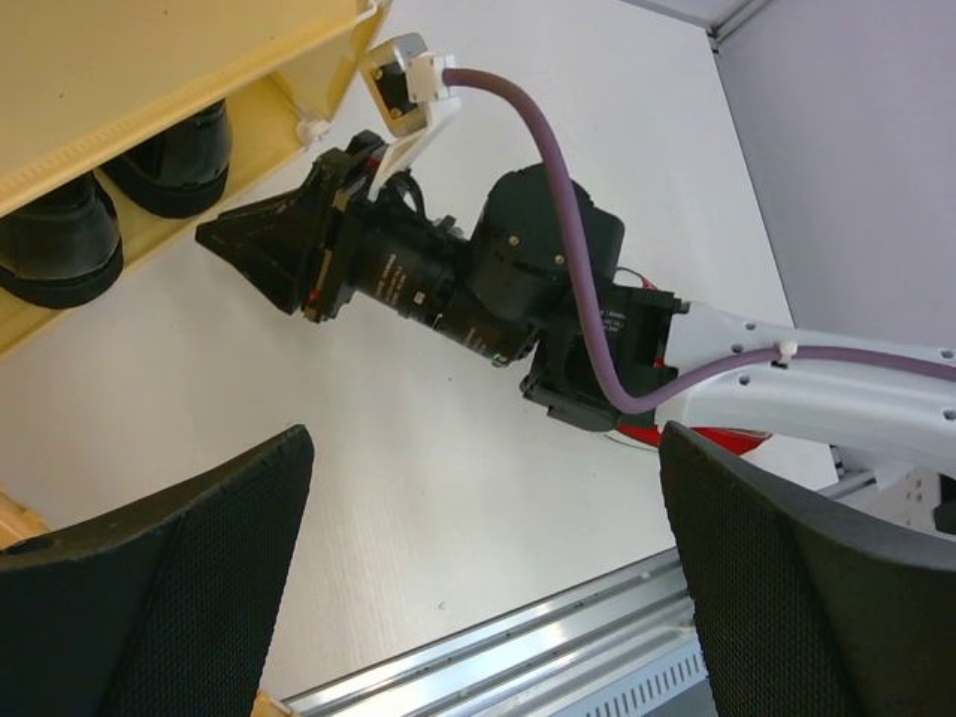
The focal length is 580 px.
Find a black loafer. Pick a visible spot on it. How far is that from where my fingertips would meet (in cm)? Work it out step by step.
Where the fingertips would meet: pixel (480, 434), depth ≈ 14.9 cm
Black loafer: pixel (174, 175), depth ≈ 39.5 cm
Forward = object depth - fingertip depth = 39.5 - 14.9 = 24.6 cm
Right of the fingertips ≈ -21.2 cm
Down from the fingertips ≈ -14.6 cm
Straight-line distance = √(forward² + right² + down²) = √(24.6² + (-21.2)² + (-14.6)²) = 35.6 cm
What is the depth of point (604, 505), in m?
0.580
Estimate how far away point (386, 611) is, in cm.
45.0
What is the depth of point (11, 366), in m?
0.368
